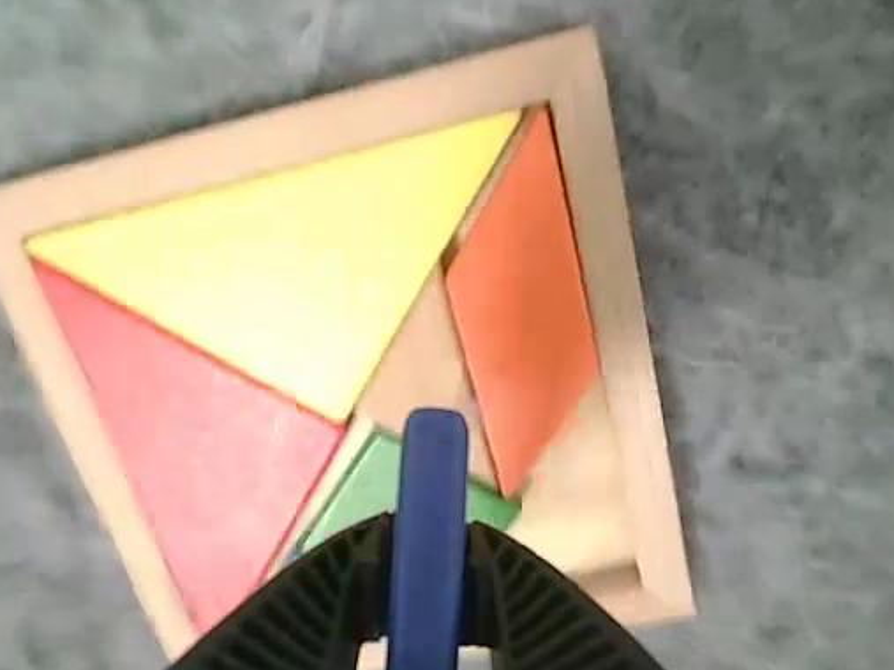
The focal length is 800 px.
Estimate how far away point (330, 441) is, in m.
0.168
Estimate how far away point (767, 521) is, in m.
0.183
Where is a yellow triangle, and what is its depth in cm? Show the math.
Location: (291, 272)
Opposite edges: (271, 175), (336, 420)
Size in the image = sqrt((336 - 271)^2 + (420 - 175)^2) = 253 px
True size: about 5.0 cm
Depth = focal length * true size / size in the image = 800 * 5.0 / 253 = 15.8 cm
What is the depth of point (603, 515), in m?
0.179
